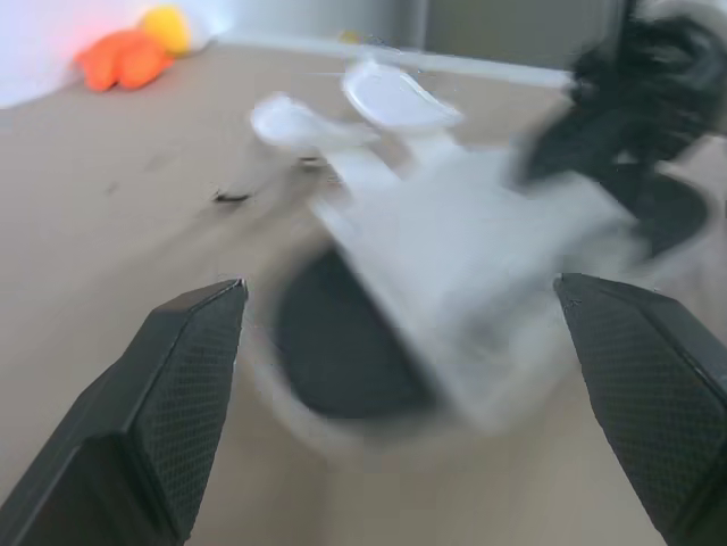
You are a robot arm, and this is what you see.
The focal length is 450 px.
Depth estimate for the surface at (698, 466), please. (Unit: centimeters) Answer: 6.0
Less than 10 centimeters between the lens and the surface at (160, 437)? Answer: Yes
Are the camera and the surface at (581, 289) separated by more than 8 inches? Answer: No
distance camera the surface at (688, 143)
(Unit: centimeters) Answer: 20.5
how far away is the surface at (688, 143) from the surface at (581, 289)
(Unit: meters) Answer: 0.166
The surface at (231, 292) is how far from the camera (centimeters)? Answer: 9.5
